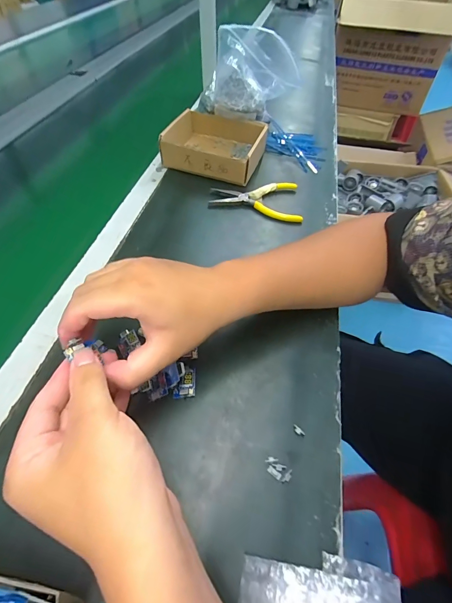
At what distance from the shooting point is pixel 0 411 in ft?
1.06

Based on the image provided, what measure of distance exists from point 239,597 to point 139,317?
20.4cm

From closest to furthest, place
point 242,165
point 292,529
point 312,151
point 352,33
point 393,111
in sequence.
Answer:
point 292,529
point 242,165
point 312,151
point 352,33
point 393,111

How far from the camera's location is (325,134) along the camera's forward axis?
2.204 ft

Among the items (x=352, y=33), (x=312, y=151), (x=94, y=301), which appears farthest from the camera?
(x=352, y=33)

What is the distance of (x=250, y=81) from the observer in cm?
58.6

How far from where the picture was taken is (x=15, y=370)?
0.35m

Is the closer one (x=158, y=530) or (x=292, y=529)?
(x=158, y=530)

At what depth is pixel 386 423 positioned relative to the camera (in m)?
0.55

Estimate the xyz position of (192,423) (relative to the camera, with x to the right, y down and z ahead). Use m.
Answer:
(-0.031, 0.111, 0.324)

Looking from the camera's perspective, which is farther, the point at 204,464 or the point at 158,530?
the point at 204,464

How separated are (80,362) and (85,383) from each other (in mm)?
27

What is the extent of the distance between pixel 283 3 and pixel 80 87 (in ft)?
5.17

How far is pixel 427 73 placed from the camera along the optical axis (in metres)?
1.36

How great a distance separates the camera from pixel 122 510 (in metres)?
0.19

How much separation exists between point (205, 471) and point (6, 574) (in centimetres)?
15.0

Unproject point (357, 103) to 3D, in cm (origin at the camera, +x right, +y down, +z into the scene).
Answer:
(69.2, -104.8, 156.2)

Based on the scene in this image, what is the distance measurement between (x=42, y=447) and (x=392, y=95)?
6.403 ft

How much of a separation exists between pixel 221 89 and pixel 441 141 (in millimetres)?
1154

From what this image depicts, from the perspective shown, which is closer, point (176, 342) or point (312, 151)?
point (176, 342)

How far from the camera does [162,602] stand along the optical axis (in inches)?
7.08

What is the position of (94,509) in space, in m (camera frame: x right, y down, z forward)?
(-0.070, 0.109, 0.194)

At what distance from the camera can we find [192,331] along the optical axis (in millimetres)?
273
